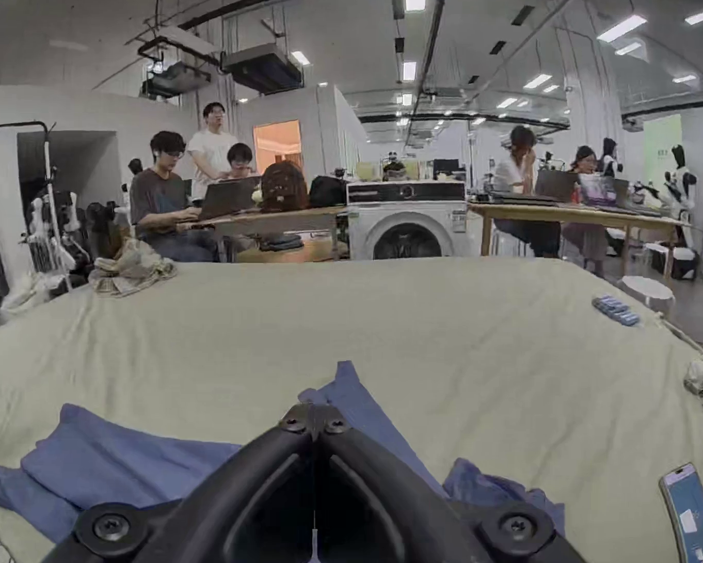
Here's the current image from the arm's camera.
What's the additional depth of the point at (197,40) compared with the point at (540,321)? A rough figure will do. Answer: 243 centimeters
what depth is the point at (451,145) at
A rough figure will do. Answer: 703 centimeters
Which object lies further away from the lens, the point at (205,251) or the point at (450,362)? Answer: The point at (205,251)
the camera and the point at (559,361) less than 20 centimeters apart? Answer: Nope
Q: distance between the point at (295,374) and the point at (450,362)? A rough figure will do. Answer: 25 centimeters
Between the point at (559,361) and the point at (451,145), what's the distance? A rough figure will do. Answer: 794 centimeters
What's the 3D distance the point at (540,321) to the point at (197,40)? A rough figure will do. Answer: 515 centimeters
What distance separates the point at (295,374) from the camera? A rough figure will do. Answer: 44 centimeters
